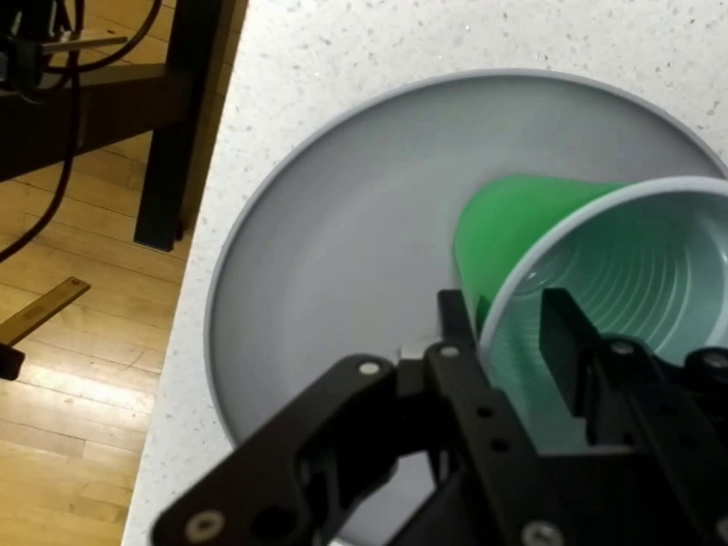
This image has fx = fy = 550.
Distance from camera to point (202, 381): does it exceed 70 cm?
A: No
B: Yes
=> A
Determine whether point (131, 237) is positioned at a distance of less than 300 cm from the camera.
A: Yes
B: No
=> A
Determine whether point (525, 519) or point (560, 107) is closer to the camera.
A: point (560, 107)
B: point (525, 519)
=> B
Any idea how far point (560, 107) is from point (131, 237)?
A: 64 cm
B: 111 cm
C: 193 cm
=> B
